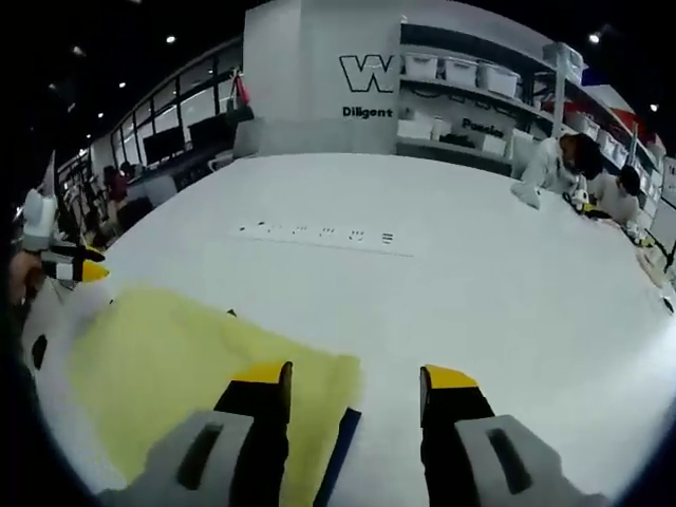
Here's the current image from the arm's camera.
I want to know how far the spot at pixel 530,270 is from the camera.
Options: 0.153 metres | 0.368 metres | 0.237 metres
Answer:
0.237 metres
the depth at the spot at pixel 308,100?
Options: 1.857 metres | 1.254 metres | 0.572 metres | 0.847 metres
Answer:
1.857 metres
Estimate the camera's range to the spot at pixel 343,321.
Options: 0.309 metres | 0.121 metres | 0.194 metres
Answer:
0.194 metres
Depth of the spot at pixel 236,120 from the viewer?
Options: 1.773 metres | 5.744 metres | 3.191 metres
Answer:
1.773 metres
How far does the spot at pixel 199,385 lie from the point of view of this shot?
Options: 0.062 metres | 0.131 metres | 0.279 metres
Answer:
0.131 metres
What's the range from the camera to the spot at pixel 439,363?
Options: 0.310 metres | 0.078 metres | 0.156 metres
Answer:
0.156 metres
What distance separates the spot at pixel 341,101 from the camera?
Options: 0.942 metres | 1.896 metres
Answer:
1.896 metres
